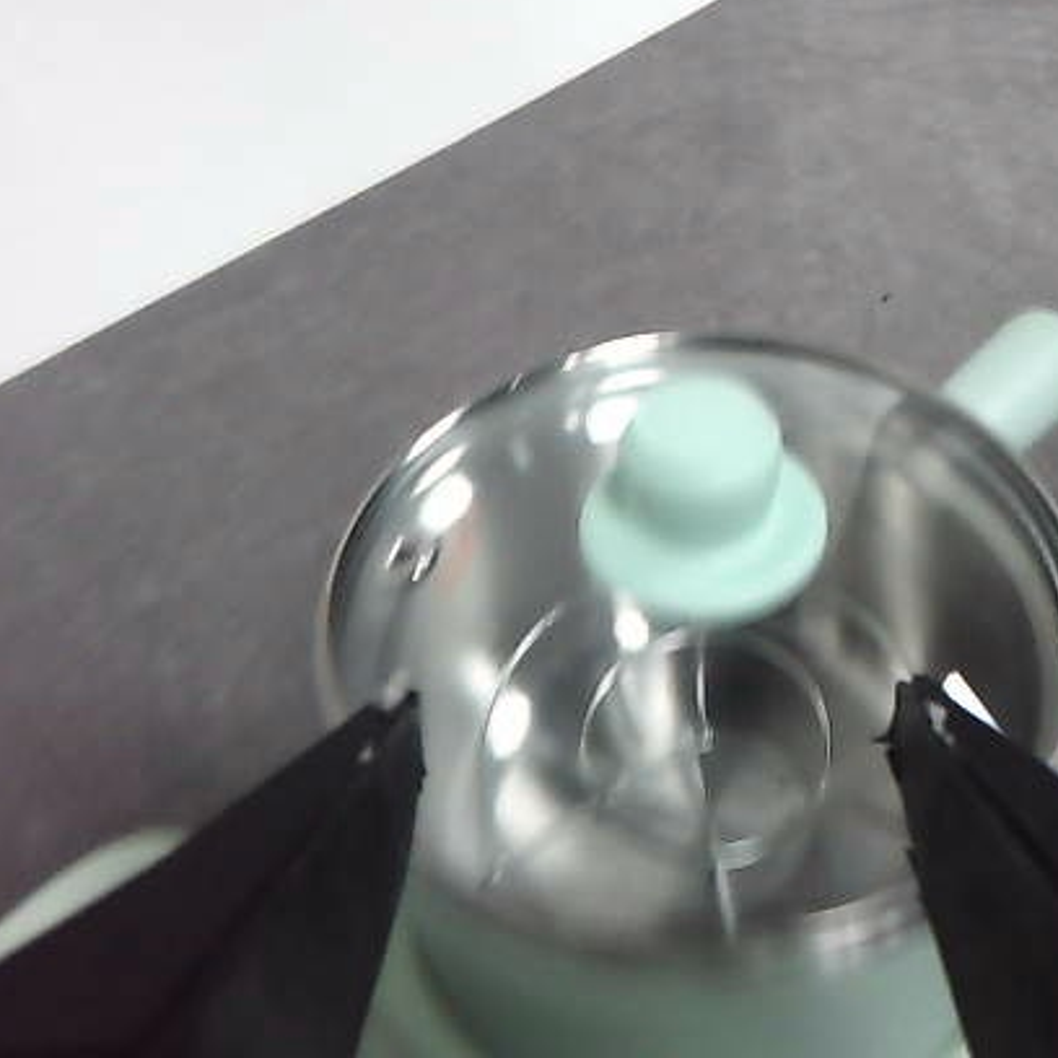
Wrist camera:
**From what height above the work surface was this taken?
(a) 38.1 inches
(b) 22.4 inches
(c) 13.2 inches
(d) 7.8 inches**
c

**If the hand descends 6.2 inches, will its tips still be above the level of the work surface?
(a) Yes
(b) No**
a

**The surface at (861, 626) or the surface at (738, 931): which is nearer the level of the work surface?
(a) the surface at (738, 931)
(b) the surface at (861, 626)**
b

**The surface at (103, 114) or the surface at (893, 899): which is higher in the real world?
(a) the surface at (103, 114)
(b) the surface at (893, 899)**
b

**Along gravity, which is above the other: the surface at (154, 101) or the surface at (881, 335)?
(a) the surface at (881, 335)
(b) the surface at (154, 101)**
b

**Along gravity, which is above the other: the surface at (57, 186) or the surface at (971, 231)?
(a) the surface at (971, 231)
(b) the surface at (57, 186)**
b

